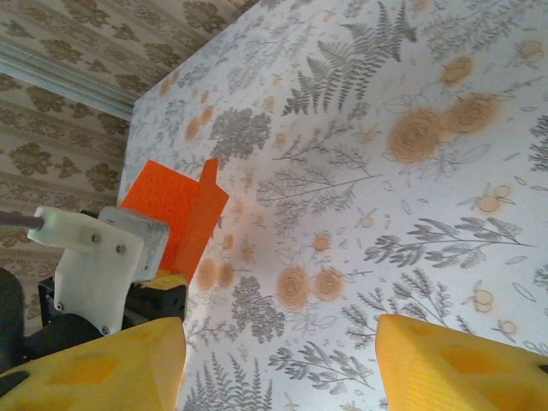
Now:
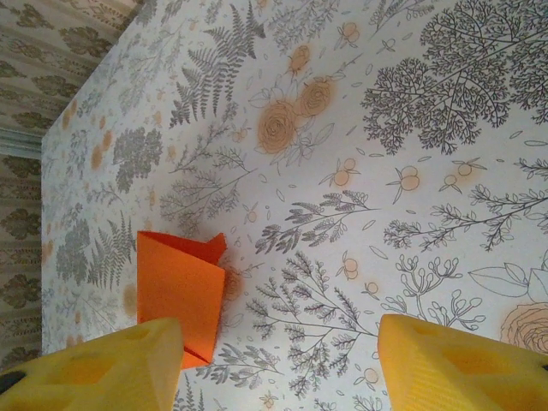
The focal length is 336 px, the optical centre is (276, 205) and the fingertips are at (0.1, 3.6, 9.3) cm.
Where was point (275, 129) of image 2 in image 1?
[412, 139]
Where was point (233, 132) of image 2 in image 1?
[358, 132]
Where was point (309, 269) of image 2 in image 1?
[428, 290]
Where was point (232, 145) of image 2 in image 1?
[355, 146]
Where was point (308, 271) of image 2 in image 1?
[427, 291]
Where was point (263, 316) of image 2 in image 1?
[360, 325]
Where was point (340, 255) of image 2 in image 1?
[471, 284]
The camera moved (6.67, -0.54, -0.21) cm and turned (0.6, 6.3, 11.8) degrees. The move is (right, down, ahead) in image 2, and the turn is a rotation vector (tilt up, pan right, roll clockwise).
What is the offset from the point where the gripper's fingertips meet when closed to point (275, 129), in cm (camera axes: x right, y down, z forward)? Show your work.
In image 1: (412, 139)
Lens distortion: small
With the camera's turn undone = (412, 139) rotated by (-0.6, -6.3, -11.8) degrees = (356, 123)
Disparity in x = 356 − 275 = 81 px
Pixels from centre = 356 − 276 = 80 px
Depth = (focal length × move right − pixels from centre × move ahead) ÷ disparity = (336 × 6.67 − 80 × (-0.21)) ÷ 81 = (2241.12 − (-16.8)) ÷ 81 = 2257.92 ÷ 81 = 27.9 cm
Right of the camera = (x − centre x) × depth ÷ focal length = (275 − 276) × 27.9 ÷ 336 = -0.1 cm
Down from the camera = (y − centre y) × depth ÷ focal length = (129 − 205) × 27.9 ÷ 336 = -6.3 cm
From the fingertips = (right, down, depth) − fingertips = (-0.1, -6.3, 27.9) − (0.1, 3.6, 9.3) = (-0.2, -9.9, 18.6) cm
Is that point where the fingertips would close? no
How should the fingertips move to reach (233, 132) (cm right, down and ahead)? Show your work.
In image 1: (358, 132)
Lens distortion: small
With the camera's turn undone = (358, 132) rotated by (-0.6, -6.3, -11.8) degrees = (304, 126)
Disparity in x = 304 − 233 = 71 px
Pixels from centre = 304 − 276 = 28 px
Depth = (focal length × move right − pixels from centre × move ahead) ÷ disparity = (336 × 6.67 − 28 × (-0.21)) ÷ 71 = (2241.12 − (-5.88)) ÷ 71 = 2247 ÷ 71 = 31.6 cm
Right of the camera = (x − centre x) × depth ÷ focal length = (233 − 276) × 31.6 ÷ 336 = -4.0 cm
Down from the camera = (y − centre y) × depth ÷ focal length = (132 − 205) × 31.6 ÷ 336 = -6.9 cm
From the fingertips = (right, down, depth) − fingertips = (-4.0, -6.9, 31.6) − (0.1, 3.6, 9.3) = (-4.1, -10.5, 22.3) cm
Is that point where the fingertips would close? no
